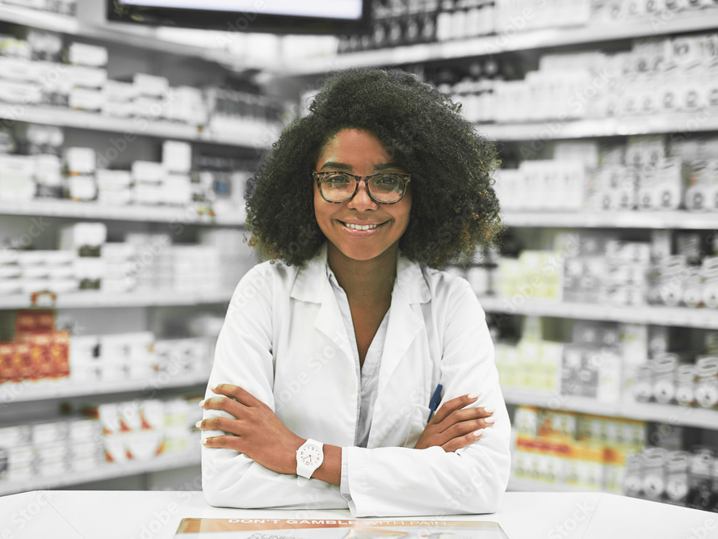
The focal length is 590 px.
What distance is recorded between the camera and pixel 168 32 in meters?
3.60

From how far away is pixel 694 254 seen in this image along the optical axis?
291 centimetres

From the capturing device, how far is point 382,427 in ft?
5.06

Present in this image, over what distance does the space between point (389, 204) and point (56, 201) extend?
2.10m

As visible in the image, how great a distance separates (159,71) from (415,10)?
1635 millimetres

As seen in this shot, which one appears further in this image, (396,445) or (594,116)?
(594,116)

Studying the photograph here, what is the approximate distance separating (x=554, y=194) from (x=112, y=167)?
2.41 metres

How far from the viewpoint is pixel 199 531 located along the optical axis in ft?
3.61

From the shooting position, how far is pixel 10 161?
9.11 feet

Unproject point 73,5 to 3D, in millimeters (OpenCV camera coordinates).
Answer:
(-1487, -1377, 3067)

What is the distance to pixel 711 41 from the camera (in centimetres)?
281

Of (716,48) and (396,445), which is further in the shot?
(716,48)

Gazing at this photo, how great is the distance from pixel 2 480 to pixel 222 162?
2102mm

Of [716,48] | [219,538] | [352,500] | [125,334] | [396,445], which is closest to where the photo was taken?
[219,538]

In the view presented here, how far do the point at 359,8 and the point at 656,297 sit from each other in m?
2.05

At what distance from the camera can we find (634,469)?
2931mm

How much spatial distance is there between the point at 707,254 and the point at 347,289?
216 cm

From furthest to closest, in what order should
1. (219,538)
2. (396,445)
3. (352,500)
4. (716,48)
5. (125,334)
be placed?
(125,334) → (716,48) → (396,445) → (352,500) → (219,538)

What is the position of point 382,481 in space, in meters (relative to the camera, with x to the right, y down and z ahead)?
(0.05, 0.45, 1.27)

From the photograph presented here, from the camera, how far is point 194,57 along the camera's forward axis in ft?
12.5

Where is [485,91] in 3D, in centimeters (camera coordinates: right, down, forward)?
(71, -100, 335)

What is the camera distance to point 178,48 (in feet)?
11.4

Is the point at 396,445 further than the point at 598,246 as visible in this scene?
No
